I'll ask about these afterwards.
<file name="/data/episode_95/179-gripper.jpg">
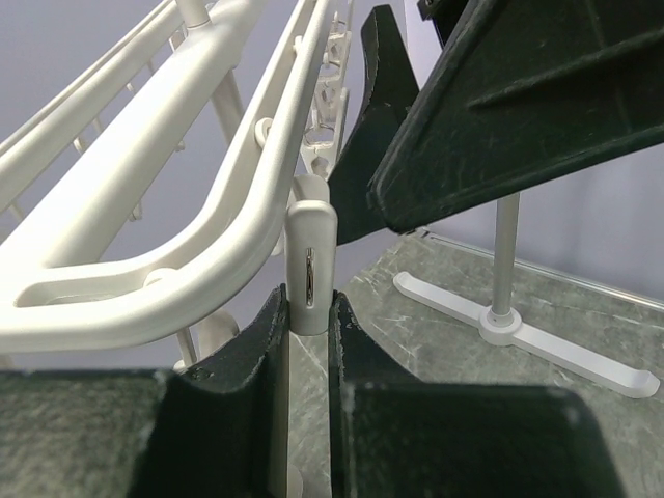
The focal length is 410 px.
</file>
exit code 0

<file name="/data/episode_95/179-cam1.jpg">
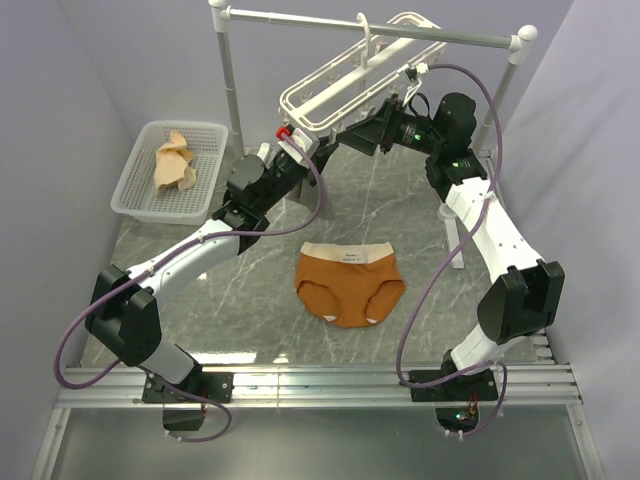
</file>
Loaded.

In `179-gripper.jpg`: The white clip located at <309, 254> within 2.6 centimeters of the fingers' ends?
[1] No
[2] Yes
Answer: [1]
